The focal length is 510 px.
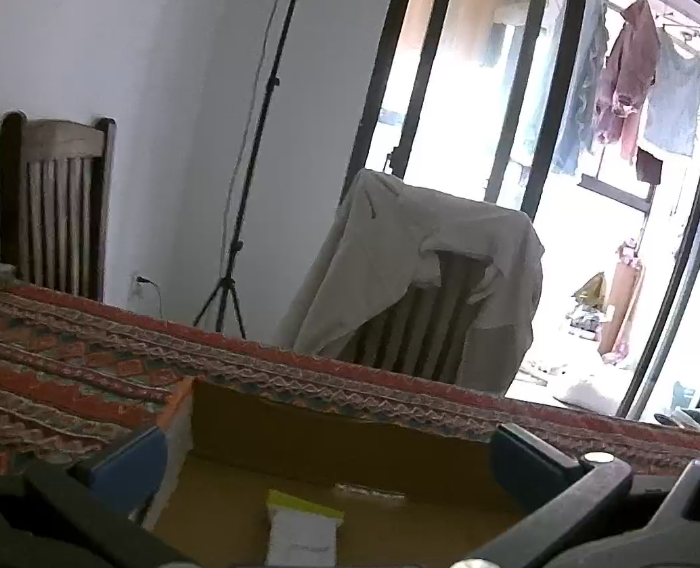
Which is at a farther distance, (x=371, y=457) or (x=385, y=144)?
(x=385, y=144)

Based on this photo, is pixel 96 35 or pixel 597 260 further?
pixel 597 260

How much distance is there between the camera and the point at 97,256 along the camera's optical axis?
1.040m

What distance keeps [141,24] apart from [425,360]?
1090 millimetres

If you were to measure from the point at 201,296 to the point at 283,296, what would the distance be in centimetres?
31.6

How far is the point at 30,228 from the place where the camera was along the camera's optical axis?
74.8cm

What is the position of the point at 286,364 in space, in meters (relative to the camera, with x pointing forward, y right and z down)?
(0.596, -0.076, 0.096)

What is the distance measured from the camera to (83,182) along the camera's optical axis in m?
0.954

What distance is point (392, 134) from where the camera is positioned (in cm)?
195.6

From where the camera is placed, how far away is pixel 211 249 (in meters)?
1.850

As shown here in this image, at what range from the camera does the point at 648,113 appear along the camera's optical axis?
258.2 centimetres

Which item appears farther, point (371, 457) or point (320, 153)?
point (320, 153)

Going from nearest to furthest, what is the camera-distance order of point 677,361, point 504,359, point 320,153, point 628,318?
1. point 504,359
2. point 320,153
3. point 677,361
4. point 628,318

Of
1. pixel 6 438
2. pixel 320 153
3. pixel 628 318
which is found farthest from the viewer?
pixel 628 318

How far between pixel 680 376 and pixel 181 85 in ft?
9.131

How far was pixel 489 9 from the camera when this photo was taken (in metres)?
2.115

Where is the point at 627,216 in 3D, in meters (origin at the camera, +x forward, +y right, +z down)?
(3.634, 2.248, -0.560)

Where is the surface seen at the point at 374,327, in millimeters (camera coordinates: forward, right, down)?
(1208, 57, 104)

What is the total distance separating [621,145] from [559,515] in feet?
11.952

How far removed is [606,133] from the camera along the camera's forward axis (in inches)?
116.87

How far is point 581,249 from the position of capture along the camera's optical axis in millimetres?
3648

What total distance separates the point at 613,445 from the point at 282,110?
1.577 meters

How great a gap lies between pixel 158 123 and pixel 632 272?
3.654 metres
